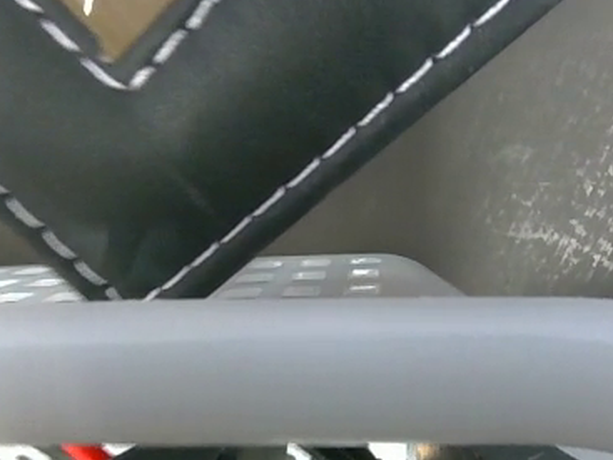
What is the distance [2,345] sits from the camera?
7.2cm

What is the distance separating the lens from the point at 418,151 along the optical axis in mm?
150

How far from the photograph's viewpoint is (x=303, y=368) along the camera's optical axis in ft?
0.227

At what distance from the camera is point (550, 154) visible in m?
0.147

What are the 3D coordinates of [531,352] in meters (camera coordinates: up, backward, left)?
(-0.013, -0.068, -0.024)

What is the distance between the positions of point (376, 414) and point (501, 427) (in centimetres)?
1.4

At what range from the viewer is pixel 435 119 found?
0.146 meters

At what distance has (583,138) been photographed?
144 mm

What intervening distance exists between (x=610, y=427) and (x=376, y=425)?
0.99 inches

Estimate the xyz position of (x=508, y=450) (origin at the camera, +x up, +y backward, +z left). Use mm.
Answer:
(-29, -84, -27)

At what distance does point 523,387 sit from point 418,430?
0.48 inches

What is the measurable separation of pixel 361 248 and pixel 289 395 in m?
0.094

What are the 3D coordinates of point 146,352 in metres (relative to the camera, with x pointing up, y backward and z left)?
(-0.013, -0.072, 0.017)

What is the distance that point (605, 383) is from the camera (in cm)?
6.7

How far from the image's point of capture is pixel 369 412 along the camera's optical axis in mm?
68

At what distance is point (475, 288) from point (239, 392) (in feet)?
0.341

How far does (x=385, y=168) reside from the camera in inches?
5.98

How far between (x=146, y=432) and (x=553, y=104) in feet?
0.371
